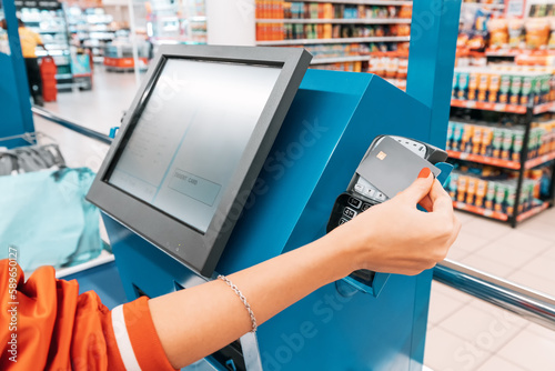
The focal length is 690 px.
camera range to the silver chain bracelet (cm) = 66.7
range to the black screen bezel (cm) = 74.5
the screen display area z distance from camera (cm) = 84.6
